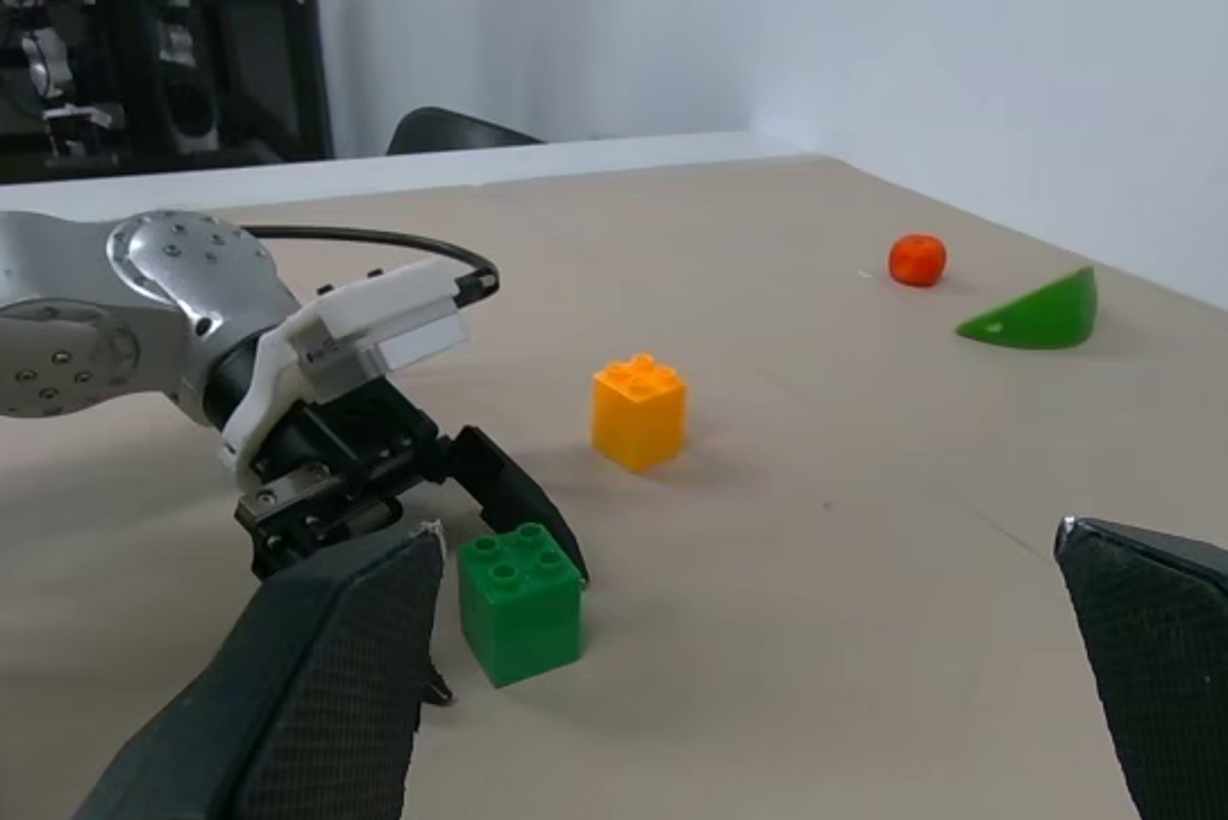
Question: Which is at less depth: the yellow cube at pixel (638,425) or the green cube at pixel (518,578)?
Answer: The green cube is closer.

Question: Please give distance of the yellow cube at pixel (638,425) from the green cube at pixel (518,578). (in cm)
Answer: Approximately 12.5cm.

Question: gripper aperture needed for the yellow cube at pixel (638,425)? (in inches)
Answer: 1.5in or so.

